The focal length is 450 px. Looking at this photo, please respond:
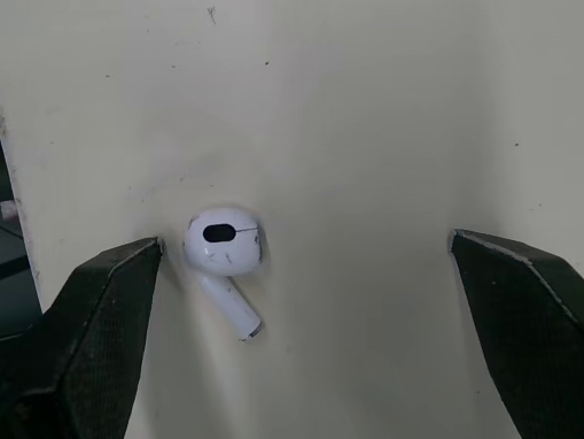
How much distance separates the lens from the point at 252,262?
0.10 meters

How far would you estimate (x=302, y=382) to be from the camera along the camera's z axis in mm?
107

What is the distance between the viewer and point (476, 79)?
9.8 centimetres

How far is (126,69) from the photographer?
95 mm

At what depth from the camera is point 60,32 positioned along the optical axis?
9.3 cm

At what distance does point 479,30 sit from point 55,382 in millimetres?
102

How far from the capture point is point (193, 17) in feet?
0.31

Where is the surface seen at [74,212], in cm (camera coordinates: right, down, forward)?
(-5.0, -0.2, 10.0)

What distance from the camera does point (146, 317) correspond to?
8.8cm

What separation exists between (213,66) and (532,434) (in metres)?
0.09

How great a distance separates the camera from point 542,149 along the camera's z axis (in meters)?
0.10

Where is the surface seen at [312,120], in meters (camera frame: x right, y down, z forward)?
(0.004, -0.022, 0.098)

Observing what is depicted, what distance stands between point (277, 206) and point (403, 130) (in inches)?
1.28

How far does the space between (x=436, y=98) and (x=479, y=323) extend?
0.157 feet

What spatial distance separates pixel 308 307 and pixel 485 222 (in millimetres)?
45

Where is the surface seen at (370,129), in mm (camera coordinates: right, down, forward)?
(17, -20, 99)

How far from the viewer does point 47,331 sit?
2.45 inches
